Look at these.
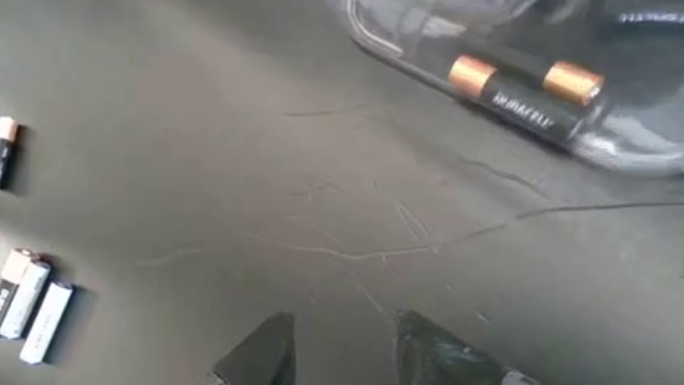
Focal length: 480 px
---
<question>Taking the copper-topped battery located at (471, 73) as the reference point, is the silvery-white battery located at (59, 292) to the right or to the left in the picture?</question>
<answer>left</answer>
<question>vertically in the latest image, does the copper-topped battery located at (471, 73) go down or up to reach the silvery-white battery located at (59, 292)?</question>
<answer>down</answer>
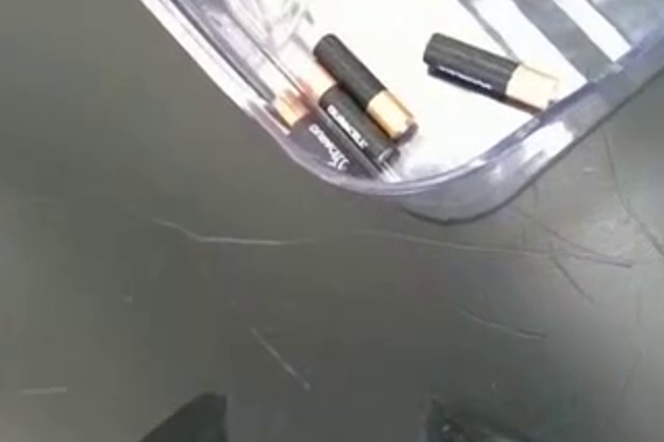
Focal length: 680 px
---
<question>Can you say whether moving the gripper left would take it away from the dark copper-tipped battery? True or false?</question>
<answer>true</answer>
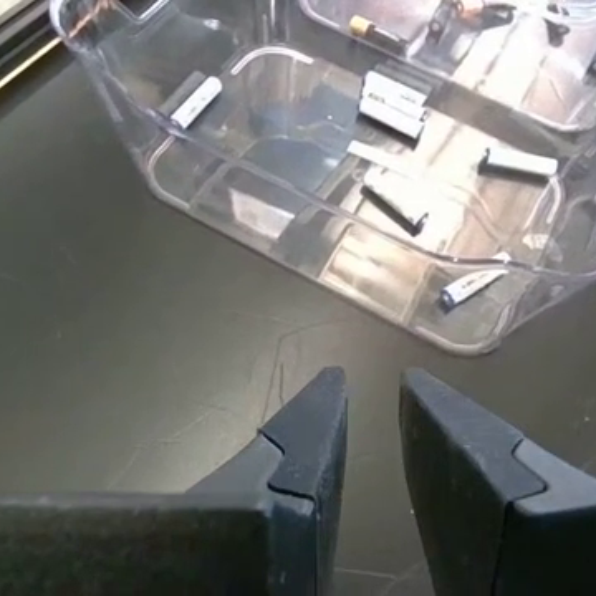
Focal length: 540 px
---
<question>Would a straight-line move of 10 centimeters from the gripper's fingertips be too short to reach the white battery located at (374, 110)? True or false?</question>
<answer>true</answer>
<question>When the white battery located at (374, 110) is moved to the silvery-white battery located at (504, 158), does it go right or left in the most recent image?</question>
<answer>right</answer>
